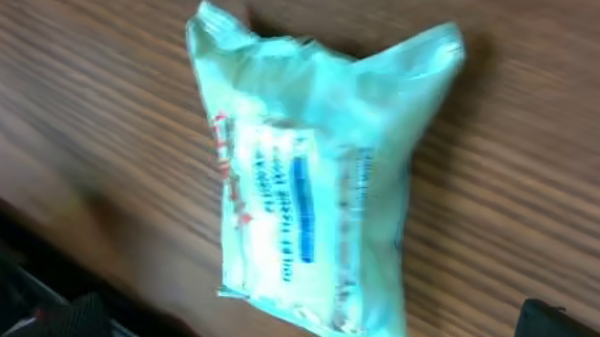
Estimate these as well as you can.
Prompt: Work out how much the end effector should move sideways and vertically to point at the teal packet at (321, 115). Use a full sentence.
Response: For a straight-on approach to the teal packet, shift the end effector 0.3 centimeters right and 3.6 centimeters up.

Prompt: how much further forward from the fingertips to the teal packet
Use a full sentence.
Response: Ignoring sideways offset, the teal packet is ahead of the fingertips along the approach axis by 3.4 centimeters.

